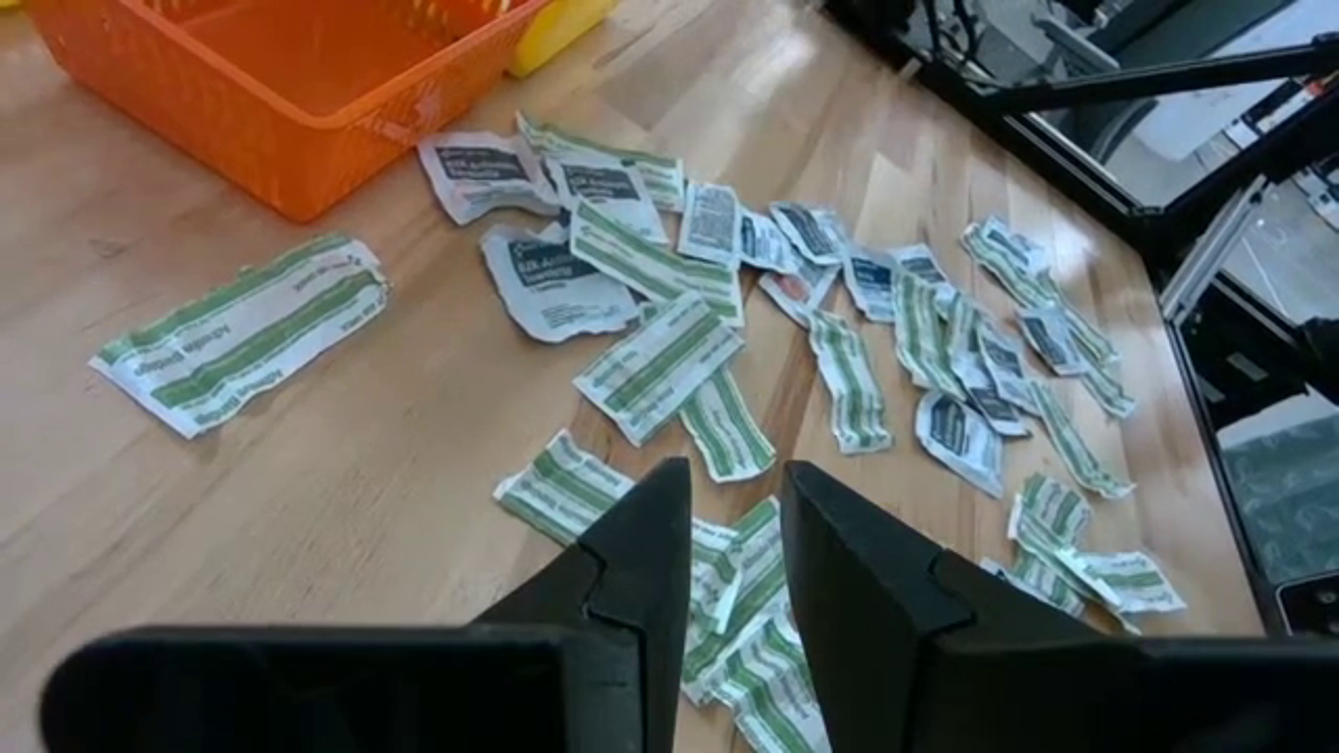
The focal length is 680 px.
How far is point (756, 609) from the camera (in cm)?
23.1
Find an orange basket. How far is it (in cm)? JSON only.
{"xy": [300, 116], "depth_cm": 18.5}
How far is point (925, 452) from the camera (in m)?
0.331
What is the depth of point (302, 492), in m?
0.188
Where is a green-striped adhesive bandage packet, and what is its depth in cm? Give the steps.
Pixel: (193, 364)
Opposite edges: (135, 399), (380, 267)
Size in the image = sqrt((380 - 135)**2 + (399 - 267)**2) = 278 px
Actual size ~ 8.3 cm
Distance = focal length * actual size / size in the image = 680 * 8.3 / 278 = 20.3 cm
